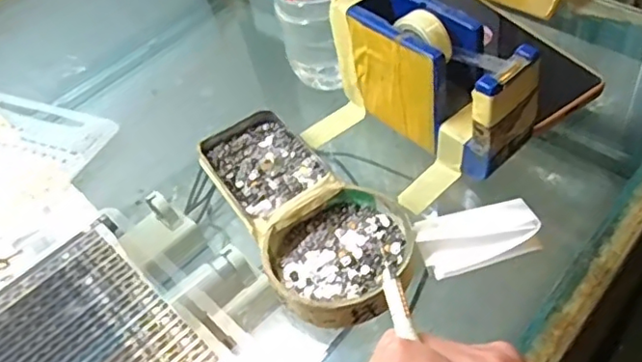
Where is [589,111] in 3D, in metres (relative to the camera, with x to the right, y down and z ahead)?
(0.270, -0.070, 0.568)

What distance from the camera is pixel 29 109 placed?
483 mm

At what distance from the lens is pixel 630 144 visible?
561 millimetres

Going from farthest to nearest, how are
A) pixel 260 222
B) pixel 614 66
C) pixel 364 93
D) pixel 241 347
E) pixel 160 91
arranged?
pixel 160 91, pixel 614 66, pixel 364 93, pixel 260 222, pixel 241 347

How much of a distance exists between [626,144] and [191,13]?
1.978 feet

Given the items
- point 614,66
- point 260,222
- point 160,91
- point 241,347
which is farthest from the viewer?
point 160,91

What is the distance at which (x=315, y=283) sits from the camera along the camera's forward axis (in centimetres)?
33.6

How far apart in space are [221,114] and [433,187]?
0.402 m

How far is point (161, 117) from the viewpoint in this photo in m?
0.723

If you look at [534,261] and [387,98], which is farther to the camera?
[534,261]

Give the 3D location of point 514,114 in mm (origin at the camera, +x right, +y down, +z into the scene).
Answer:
(111, -38, 328)

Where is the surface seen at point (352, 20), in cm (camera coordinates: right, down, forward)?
(2.0, -9.9, 36.8)

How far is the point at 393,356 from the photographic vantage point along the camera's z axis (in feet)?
0.749

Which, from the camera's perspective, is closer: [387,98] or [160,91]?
[387,98]

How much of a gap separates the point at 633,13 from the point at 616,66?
57mm

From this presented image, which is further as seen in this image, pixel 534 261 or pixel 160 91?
pixel 160 91

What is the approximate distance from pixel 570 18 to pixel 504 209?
0.236 meters

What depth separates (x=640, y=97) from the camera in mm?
514

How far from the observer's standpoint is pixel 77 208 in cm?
40.3

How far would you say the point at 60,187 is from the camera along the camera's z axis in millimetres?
416

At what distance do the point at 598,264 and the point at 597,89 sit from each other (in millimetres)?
139

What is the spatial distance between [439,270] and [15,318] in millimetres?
239

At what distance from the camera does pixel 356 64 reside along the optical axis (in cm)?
39.1
